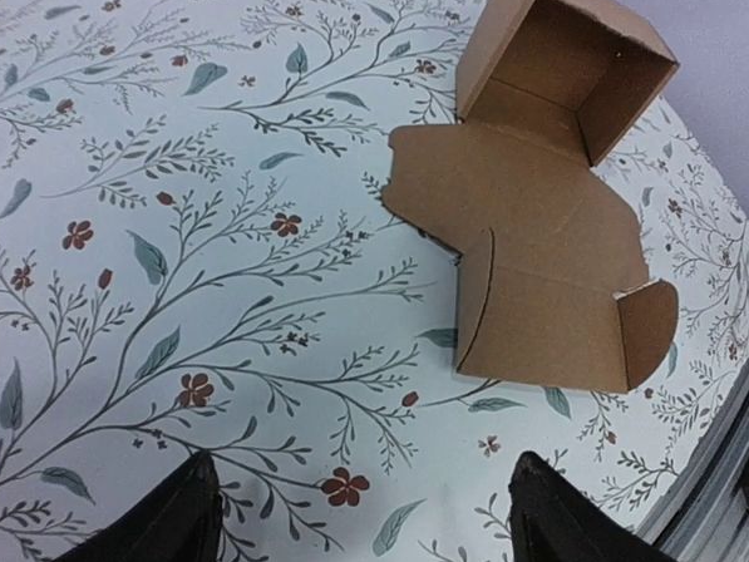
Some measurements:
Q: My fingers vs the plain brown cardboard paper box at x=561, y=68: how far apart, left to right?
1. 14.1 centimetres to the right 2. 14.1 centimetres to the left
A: 1. 14.1 centimetres to the right
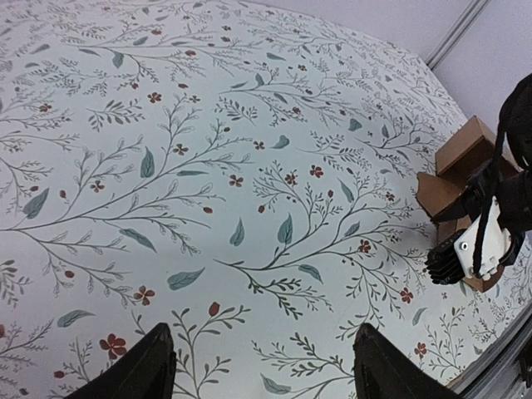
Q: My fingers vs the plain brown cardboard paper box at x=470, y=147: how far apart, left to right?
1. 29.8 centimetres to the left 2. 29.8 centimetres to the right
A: 2. 29.8 centimetres to the right
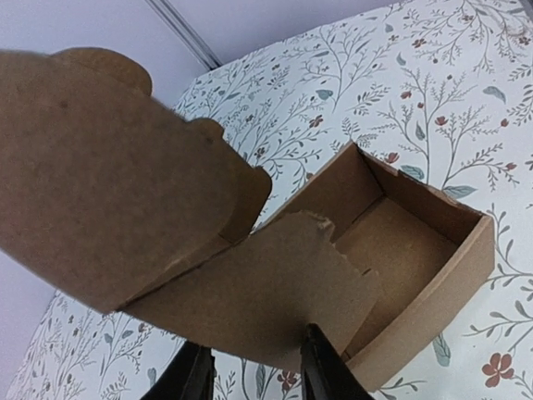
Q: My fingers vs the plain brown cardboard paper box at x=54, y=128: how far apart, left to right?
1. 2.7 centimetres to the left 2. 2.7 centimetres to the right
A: 1. 2.7 centimetres to the left
